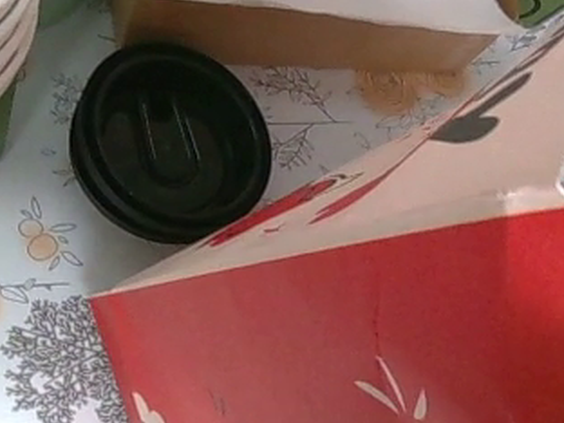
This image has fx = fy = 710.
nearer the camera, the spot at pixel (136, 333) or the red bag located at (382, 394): the red bag located at (382, 394)
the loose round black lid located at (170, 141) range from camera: 33.3 cm
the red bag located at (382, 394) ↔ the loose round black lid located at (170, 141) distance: 24.3 cm
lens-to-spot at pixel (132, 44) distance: 33.4 cm
